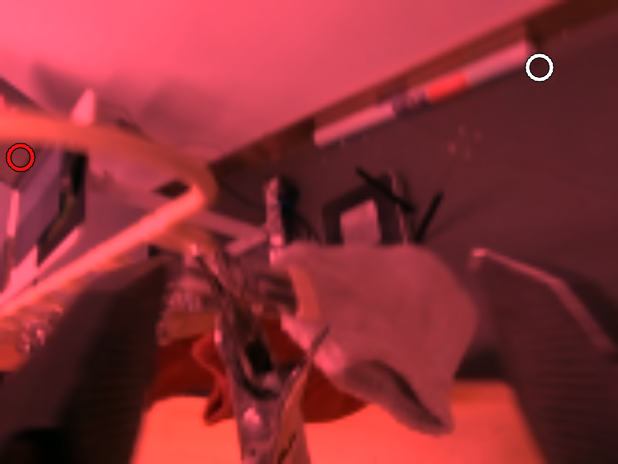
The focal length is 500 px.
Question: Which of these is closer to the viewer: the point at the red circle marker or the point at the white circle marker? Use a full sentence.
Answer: For the point at the red circle marker versus the point at the white circle marker, closer to the camera is the point at the white circle marker.

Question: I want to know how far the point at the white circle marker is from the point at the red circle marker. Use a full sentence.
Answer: Measured point to point, the point at the white circle marker and the point at the red circle marker are 124 cm apart.

